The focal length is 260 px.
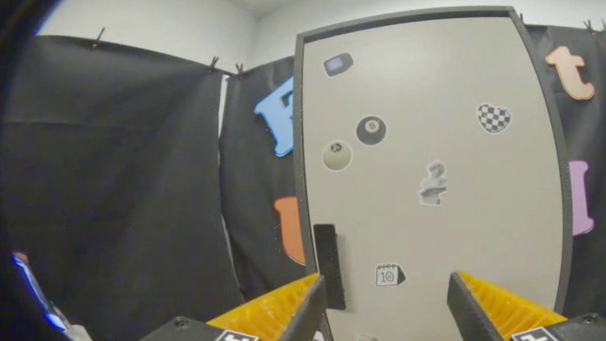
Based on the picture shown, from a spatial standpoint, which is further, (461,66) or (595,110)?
(595,110)

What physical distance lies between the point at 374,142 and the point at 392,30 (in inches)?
7.98

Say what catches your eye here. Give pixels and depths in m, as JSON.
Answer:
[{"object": "shoe cabinet", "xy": [431, 203], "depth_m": 0.277}, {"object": "handle", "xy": [329, 266], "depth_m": 0.329}]

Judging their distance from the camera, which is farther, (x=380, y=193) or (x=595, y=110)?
(x=595, y=110)

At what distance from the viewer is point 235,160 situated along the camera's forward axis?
1.162 m

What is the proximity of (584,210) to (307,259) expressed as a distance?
0.903m

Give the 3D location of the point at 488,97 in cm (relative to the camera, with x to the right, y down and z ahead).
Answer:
(21.6, -10.7, 25.1)

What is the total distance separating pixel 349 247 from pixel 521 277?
0.746 feet

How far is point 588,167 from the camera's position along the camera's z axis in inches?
18.89

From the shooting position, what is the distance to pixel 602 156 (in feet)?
1.462

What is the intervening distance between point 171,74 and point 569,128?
5.120 ft

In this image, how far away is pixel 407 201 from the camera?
0.292 meters

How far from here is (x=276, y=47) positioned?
5.727 ft

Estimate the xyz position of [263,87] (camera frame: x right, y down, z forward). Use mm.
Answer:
(-200, -434, 1171)

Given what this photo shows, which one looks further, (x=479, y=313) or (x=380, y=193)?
(x=380, y=193)

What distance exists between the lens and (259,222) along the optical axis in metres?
1.052

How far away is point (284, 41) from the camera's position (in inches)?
67.62

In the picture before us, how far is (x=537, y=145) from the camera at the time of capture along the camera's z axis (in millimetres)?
215
